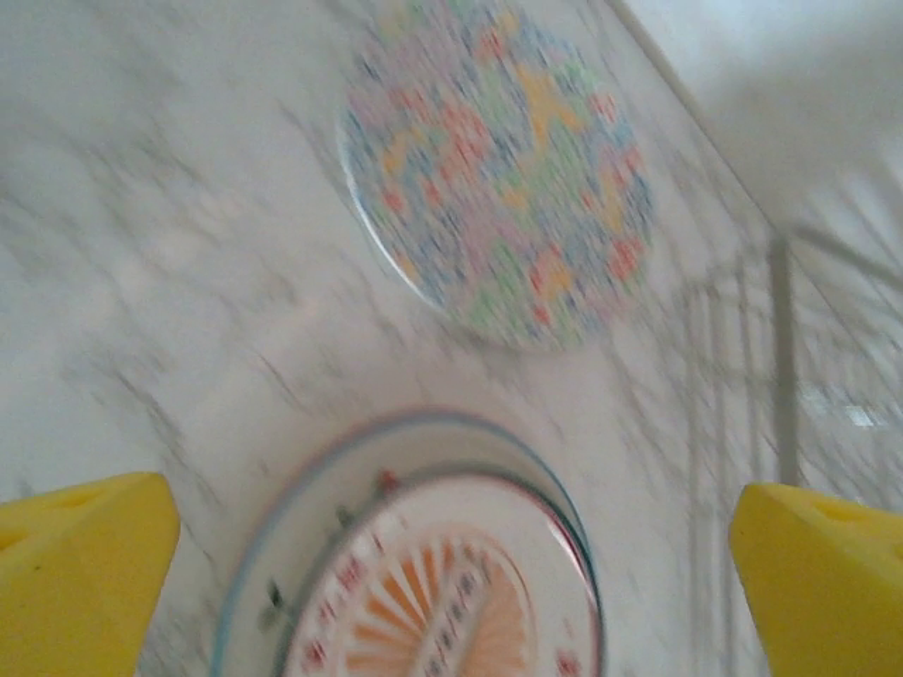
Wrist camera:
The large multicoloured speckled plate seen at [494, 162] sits 0.32 m from the gripper's fingertips.
